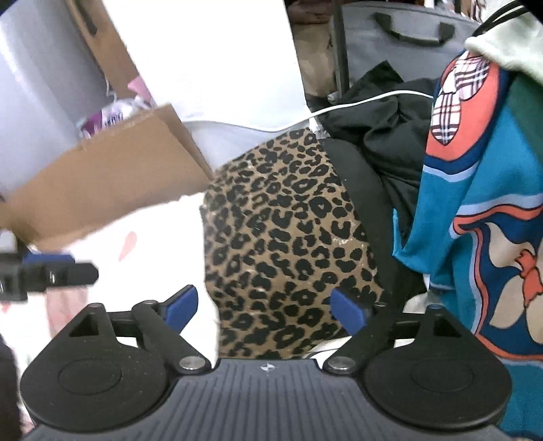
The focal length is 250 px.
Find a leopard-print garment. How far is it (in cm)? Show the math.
Position in the image: (285, 237)
Edges: (206, 275), (358, 220)
Size in the image = sqrt((358 - 206)**2 + (275 - 220)**2) = 162 px
Physical size ~ 20.0 cm
Depth = focal length * physical size / size in the image = 250 * 20.0 / 162 = 30.9 cm
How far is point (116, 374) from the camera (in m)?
0.05
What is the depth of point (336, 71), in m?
0.46
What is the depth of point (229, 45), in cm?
28.5
